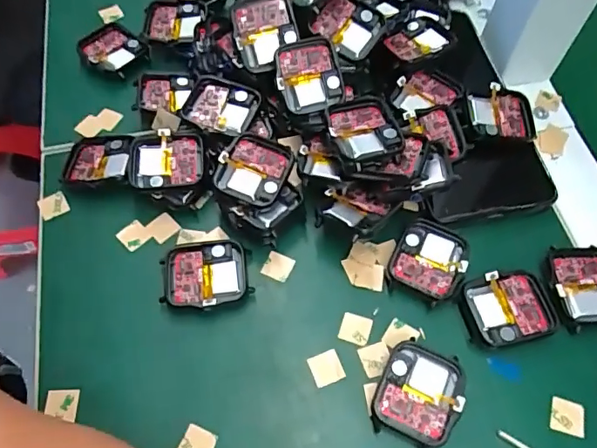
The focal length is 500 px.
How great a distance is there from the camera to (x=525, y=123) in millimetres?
306

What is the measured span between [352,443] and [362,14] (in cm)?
24.1

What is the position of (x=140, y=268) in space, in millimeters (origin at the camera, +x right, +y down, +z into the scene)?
(-88, 25, 282)

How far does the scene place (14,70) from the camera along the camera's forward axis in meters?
0.589

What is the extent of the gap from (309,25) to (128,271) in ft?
0.585

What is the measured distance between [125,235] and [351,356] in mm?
143

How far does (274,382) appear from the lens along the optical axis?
0.827 ft

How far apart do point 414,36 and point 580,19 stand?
0.097 metres

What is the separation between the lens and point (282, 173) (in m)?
0.282

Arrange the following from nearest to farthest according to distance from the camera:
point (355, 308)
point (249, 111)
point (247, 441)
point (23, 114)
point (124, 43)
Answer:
1. point (247, 441)
2. point (355, 308)
3. point (249, 111)
4. point (124, 43)
5. point (23, 114)

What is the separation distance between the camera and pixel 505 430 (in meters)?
0.240

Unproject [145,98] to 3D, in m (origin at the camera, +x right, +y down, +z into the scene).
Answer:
(-0.100, -0.082, 0.329)

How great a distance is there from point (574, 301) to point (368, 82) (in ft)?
0.566

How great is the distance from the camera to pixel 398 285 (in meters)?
0.272

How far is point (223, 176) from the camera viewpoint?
0.915 feet

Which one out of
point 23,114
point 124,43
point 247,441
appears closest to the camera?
point 247,441

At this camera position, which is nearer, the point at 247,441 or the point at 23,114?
the point at 247,441

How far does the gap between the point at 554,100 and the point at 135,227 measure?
28.3 centimetres

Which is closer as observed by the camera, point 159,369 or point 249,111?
point 159,369

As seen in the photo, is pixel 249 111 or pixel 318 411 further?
pixel 249 111

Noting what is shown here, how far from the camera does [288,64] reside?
11.55 inches

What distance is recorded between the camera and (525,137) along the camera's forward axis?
0.986ft

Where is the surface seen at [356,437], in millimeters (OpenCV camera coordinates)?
(28, 101, 238)
